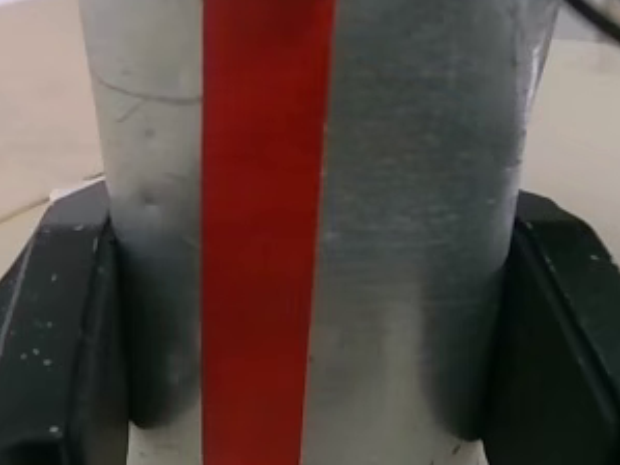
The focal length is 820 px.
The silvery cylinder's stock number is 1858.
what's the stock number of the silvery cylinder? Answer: The silvery cylinder's stock number is 1858.
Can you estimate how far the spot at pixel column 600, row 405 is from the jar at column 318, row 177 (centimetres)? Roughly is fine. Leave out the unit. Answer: 3
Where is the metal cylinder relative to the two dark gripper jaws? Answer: The metal cylinder is between the two dark gripper jaws.
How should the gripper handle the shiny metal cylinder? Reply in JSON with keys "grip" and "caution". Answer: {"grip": "hold it from both sides with even, moderate force", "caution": "avoid squeezing hard, since the metal wall may dent, and watch for slipping on the smooth surface"}
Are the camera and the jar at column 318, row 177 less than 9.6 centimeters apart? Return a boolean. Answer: true
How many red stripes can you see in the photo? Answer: There is one red stripe.
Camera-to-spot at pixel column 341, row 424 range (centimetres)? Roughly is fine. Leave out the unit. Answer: 8
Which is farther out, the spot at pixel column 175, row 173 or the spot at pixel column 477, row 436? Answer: spot at pixel column 477, row 436
